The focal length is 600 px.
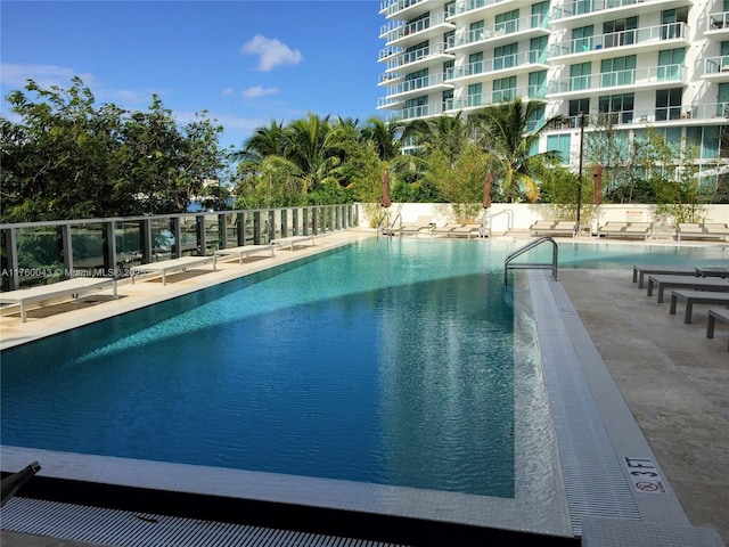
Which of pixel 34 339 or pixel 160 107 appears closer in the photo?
pixel 34 339

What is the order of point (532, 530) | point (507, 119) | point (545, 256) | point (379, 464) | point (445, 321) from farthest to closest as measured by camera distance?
point (507, 119)
point (545, 256)
point (445, 321)
point (379, 464)
point (532, 530)

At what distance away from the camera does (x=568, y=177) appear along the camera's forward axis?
80.2 feet

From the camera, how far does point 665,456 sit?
3.71 metres

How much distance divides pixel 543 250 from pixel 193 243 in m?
10.8

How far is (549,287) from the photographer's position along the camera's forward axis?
34.0 feet

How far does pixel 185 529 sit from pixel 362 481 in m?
1.16

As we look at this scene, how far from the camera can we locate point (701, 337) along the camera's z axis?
22.2 feet

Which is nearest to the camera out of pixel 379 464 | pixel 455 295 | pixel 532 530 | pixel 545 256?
pixel 532 530

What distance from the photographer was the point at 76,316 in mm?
8289

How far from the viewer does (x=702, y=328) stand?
7254 millimetres

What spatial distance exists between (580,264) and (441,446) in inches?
439

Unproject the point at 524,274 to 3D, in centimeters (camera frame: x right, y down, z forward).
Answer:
(335, 1, 1262)

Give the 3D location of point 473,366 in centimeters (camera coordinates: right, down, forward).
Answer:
(115, 98, 637)

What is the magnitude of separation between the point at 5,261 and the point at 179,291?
264 centimetres

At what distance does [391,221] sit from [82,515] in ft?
79.9

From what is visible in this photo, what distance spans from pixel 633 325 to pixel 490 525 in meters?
5.13

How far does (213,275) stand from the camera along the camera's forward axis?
12.3 metres

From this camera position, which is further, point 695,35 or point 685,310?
point 695,35

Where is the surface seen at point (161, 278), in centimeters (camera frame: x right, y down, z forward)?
(-400, 10, 1186)

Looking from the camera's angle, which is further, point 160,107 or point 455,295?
point 160,107

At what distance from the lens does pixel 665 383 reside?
5129 millimetres

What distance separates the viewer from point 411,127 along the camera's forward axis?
40.2 metres
